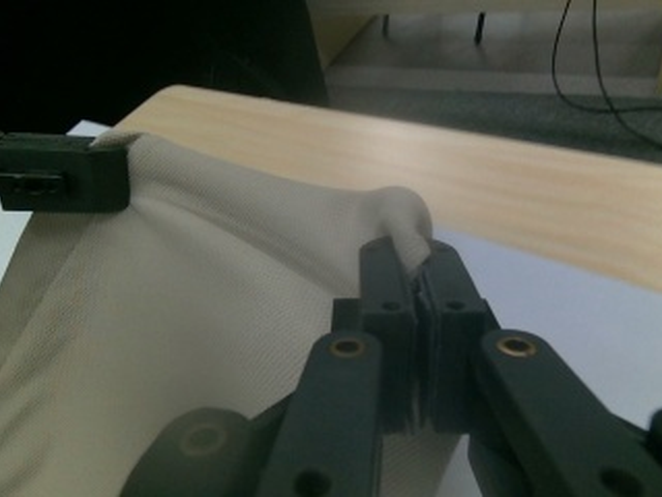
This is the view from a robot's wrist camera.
1. Tell which is farther away: the surface at (234,148) or the surface at (323,348).
The surface at (234,148)
2. Find the fabric. Give the pixel, then the depth in m. Not visible? Then just say "NOT_FOUND".
(195,311), 0.165 metres
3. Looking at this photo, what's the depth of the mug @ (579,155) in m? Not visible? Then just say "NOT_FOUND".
NOT_FOUND
